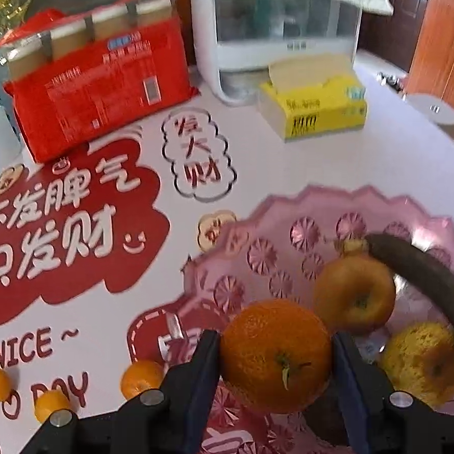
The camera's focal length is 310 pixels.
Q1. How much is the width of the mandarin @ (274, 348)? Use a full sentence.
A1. Width-wise, the mandarin @ (274, 348) comes in at 3.9 centimeters.

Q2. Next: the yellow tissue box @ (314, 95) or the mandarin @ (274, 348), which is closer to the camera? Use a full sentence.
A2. Of the two, the yellow tissue box @ (314, 95) and the mandarin @ (274, 348), the one nearest the camera is the mandarin.

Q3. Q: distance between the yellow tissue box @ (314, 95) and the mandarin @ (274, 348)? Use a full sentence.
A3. The mandarin @ (274, 348) lies at a distance from the yellow tissue box @ (314, 95) of about 37.9 centimeters.

